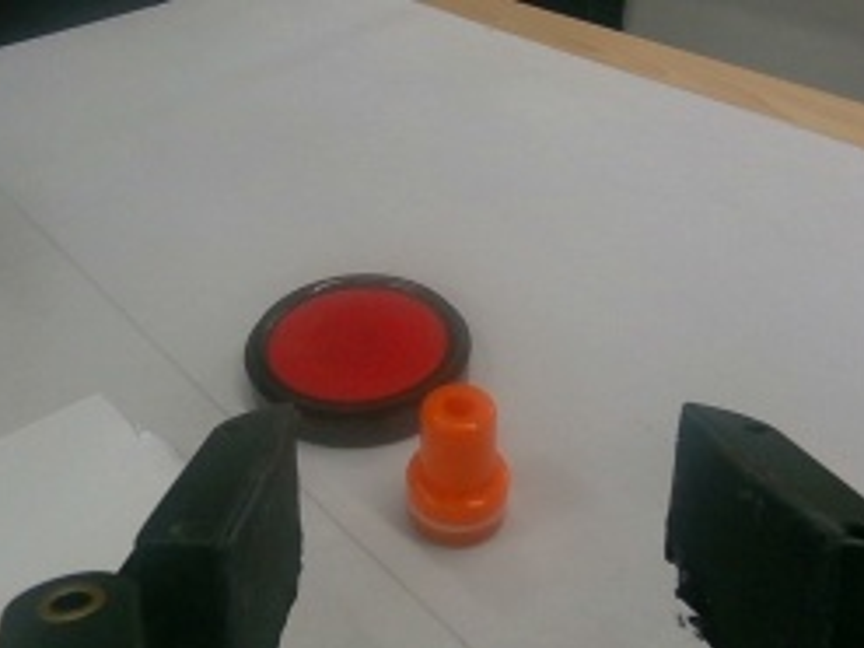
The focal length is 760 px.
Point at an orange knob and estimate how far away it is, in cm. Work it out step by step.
Location: (459, 478)
Opposite edges: (458, 387), (458, 544)
Size in pixels = 544 - 387 = 157 px
Actual size ≈ 4.0 cm
Distance from the camera = focal length * actual size / size in pixels = 760 * 4.0 / 157 = 19.4 cm
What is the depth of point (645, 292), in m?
0.268
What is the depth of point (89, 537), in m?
0.200
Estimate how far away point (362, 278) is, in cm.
25.6
